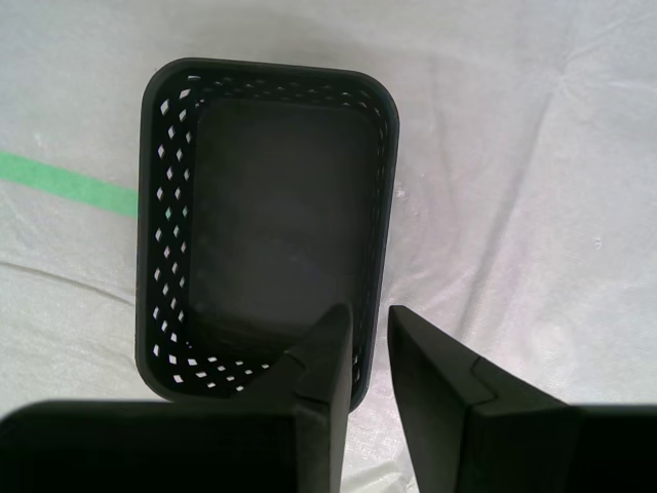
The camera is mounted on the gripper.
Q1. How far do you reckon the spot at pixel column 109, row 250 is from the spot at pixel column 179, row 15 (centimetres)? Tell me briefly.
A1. Roughly 16.7 centimeters.

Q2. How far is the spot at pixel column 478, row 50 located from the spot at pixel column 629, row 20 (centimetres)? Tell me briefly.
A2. Estimated: 9.0 centimeters.

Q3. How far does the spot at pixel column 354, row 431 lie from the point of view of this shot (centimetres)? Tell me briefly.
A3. The depth is 29.4 centimeters.

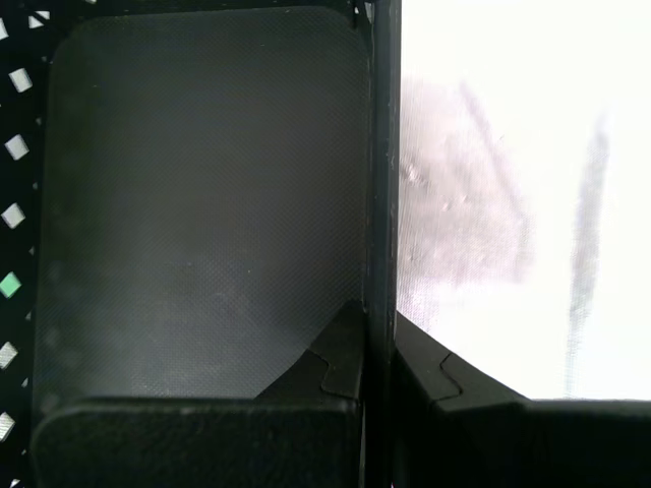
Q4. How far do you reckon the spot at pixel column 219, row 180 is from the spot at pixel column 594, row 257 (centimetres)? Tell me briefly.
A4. Roughly 14.5 centimeters.

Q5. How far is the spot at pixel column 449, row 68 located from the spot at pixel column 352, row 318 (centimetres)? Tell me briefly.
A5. Estimated: 11.4 centimeters.

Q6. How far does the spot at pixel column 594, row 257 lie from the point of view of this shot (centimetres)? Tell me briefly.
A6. The depth is 14.9 centimeters.

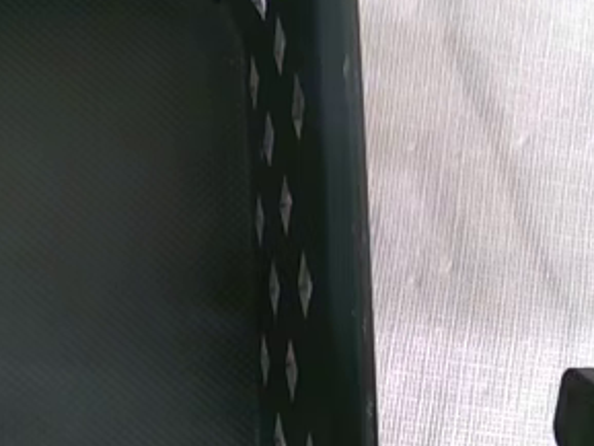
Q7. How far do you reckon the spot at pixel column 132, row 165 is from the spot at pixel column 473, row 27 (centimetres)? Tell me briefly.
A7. Roughly 7.1 centimeters.

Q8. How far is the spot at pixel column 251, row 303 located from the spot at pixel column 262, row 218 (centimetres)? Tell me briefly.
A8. Estimated: 1.7 centimeters.

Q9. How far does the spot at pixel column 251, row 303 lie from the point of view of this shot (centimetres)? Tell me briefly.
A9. The depth is 14.8 centimeters.

